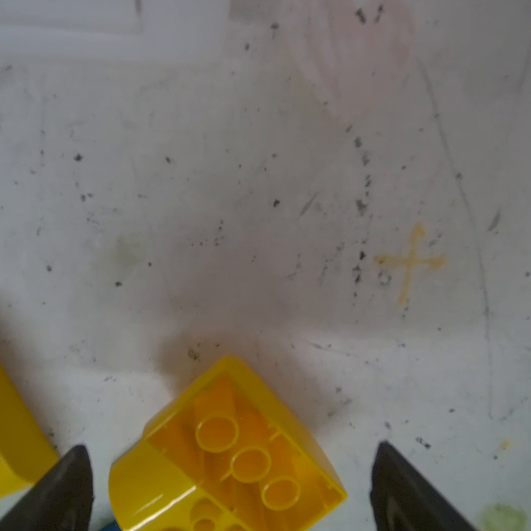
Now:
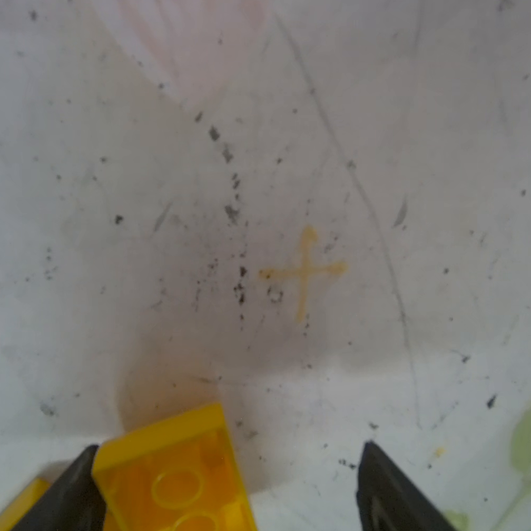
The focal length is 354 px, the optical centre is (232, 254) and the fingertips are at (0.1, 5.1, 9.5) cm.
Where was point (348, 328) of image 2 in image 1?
[439, 316]
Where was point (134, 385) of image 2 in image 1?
[262, 343]
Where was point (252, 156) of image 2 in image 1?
[383, 162]
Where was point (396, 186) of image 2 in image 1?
[493, 197]
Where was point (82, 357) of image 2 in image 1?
[228, 313]
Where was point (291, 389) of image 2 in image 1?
[385, 364]
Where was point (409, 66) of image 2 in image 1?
[514, 101]
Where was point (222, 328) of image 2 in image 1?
[338, 302]
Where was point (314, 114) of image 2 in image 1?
[435, 133]
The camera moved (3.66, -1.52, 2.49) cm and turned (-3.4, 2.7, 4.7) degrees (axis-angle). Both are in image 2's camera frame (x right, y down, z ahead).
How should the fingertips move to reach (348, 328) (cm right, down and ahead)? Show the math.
In image 1: (439, 316)
Lens distortion: small
Corrected for the turn = (439, 316) rotated by (3.4, -2.7, -4.7) degrees = (419, 277)
Shift in x = 419 - 348 = 71 px
Pixels from centre = 419 - 232 = 187 px
Depth = (focal length * move right - pixels from centre * move ahead) / shift = (354 * 3.66 - 187 * 2.49) / 71 = (1295.64 - 465.63) / 71 = 830.01 / 71 = 11.7 cm
Right of the camera = (x - centre x) * depth / focal length = (348 - 232) * 11.7 / 354 = 3.8 cm
Down from the camera = (y - centre y) * depth / focal length = (328 - 254) * 11.7 / 354 = 2.4 cm
Offset = (right, down, depth) - fingertips = (3.8, 2.4, 11.7) - (0.1, 5.1, 9.5) = (3.7, -2.7, 2.2) cm
Would the fingertips close on that exact spot? no
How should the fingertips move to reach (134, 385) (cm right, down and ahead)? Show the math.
In image 1: (262, 343)
Lens distortion: small
Corrected for the turn = (262, 343) rotated by (3.4, -2.7, -4.7) degrees = (251, 319)
Shift in x = 251 - 134 = 117 px
Pixels from centre = 251 - 232 = 19 px
Depth = (focal length * move right - pixels from centre * move ahead) / shift = (354 * 3.66 - 19 * 2.49) / 117 = (1295.64 - 47.31) / 117 = 1248.33 / 117 = 10.7 cm
Right of the camera ≈ -3.0 cm
Down from the camera ≈ 3.7 cm
Offset = (right, down, depth) - fingertips = (-3.0, 3.7, 10.7) - (0.1, 5.1, 9.5) = (-3.1, -1.4, 1.2) cm
Would the fingertips close on that exact spot? no
